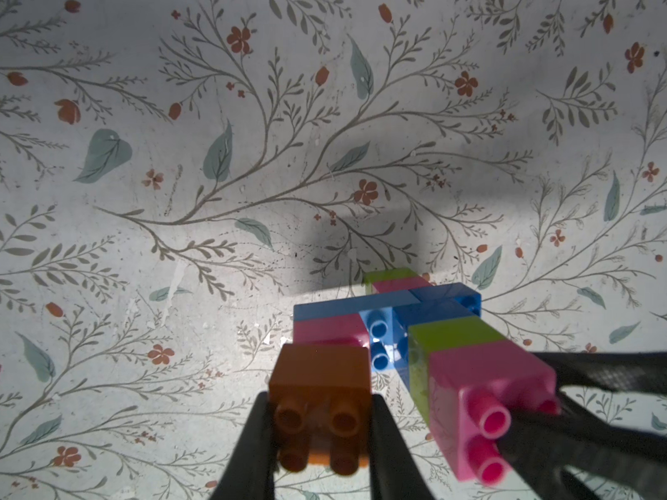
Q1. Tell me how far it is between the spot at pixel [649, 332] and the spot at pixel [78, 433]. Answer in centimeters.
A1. Around 44.9 centimeters

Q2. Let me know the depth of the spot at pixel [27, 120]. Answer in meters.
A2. Around 0.147 meters

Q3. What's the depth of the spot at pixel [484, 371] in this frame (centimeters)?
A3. Around 8.6 centimeters

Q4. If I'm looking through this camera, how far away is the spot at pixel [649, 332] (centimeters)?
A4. Around 24.4 centimeters

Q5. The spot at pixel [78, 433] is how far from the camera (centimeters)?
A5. Around 18.1 centimeters

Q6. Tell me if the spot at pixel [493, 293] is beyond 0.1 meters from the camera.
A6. Yes

